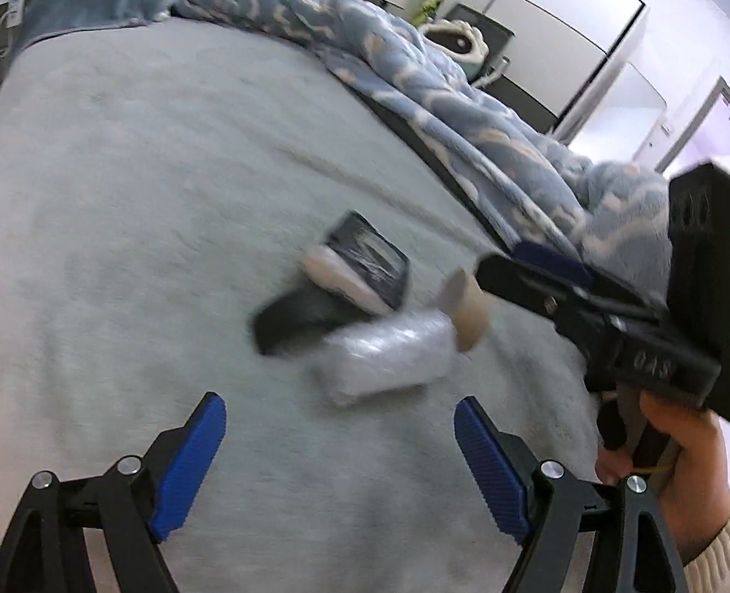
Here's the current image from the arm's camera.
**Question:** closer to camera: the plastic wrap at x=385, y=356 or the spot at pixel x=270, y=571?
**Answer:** spot at pixel x=270, y=571

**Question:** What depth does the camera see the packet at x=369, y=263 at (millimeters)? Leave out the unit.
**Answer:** 171

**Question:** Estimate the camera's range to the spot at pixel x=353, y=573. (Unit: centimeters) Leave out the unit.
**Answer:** 10

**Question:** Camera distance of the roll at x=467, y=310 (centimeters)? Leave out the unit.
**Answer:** 18

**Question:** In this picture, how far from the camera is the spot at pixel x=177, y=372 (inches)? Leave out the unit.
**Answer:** 5

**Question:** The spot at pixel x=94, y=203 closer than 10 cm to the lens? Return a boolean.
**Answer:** False

